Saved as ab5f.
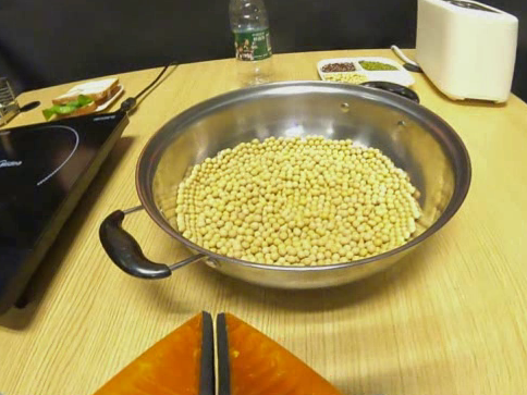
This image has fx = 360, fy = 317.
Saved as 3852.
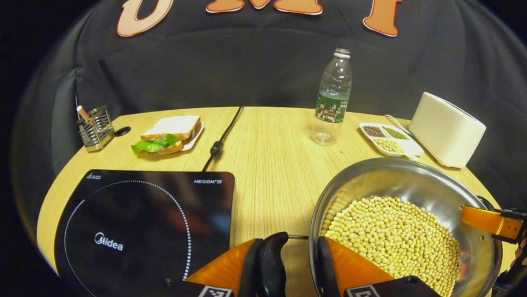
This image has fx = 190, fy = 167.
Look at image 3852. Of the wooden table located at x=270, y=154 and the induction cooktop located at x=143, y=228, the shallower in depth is the induction cooktop.
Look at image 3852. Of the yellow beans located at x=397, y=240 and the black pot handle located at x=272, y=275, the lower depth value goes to the black pot handle.
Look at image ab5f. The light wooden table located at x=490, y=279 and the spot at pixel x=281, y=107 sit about 28.2 cm from each other.
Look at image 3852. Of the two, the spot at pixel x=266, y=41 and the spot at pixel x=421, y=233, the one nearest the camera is the spot at pixel x=421, y=233.
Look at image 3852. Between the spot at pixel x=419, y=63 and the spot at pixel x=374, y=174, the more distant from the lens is the spot at pixel x=419, y=63.
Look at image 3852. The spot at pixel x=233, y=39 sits 46.9 cm from the camera.
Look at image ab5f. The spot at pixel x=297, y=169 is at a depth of 33.7 cm.
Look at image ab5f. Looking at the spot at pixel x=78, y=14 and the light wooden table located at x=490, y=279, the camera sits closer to the light wooden table located at x=490, y=279.
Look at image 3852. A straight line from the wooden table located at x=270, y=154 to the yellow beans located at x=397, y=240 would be 27.3 cm long.
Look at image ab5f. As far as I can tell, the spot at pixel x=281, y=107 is 36.4 cm from the camera.
